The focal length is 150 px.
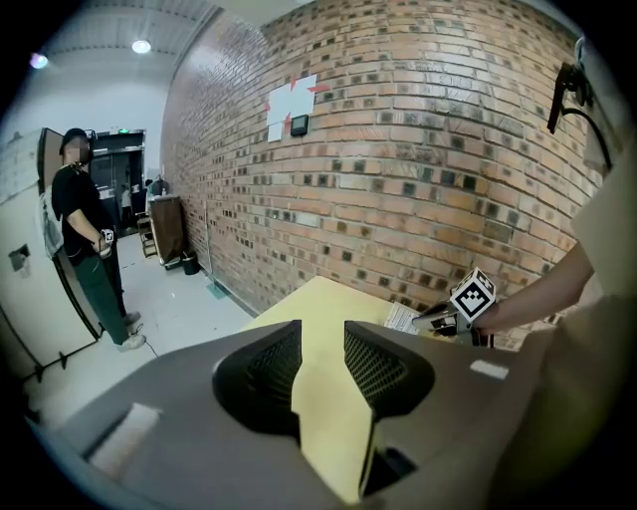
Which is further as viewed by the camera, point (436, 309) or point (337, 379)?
point (436, 309)

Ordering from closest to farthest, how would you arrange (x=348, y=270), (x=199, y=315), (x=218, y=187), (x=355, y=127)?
1. (x=355, y=127)
2. (x=348, y=270)
3. (x=218, y=187)
4. (x=199, y=315)

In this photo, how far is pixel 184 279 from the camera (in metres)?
1.606

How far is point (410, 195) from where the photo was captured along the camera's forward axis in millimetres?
440

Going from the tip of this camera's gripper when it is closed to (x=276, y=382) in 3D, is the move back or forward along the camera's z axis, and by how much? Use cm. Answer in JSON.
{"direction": "back", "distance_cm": 4.3}

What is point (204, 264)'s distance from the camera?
1.701 m

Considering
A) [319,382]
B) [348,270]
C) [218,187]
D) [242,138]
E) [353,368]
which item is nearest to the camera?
[353,368]

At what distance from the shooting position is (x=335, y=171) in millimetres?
545

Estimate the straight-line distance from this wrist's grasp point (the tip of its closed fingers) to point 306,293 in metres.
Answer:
0.494

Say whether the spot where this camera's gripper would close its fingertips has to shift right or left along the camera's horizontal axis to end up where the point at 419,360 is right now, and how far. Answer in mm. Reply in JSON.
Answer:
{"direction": "right", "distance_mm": 32}

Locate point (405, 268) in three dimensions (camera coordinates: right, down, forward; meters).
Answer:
(0.322, 0.063, 0.517)

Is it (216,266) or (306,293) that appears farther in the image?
(216,266)

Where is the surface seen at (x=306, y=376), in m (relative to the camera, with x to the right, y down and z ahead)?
(-0.033, 0.290, 0.290)

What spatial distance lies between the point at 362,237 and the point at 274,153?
60.2 cm

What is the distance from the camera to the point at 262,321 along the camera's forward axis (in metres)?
0.428

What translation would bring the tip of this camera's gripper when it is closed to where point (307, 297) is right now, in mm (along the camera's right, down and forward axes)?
(-59, 124, 457)

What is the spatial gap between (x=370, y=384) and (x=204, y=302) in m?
1.875

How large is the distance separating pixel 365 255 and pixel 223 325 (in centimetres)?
138.3

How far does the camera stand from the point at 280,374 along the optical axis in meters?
0.072

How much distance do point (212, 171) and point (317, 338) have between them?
1434 millimetres

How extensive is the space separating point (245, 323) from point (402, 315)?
1.352 meters

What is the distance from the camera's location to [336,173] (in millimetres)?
547

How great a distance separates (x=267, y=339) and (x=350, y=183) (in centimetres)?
57.2

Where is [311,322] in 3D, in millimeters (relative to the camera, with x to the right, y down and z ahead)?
(-29, 226, 452)

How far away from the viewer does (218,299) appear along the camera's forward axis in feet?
4.687

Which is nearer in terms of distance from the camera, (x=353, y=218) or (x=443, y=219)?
(x=443, y=219)

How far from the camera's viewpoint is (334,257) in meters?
0.664
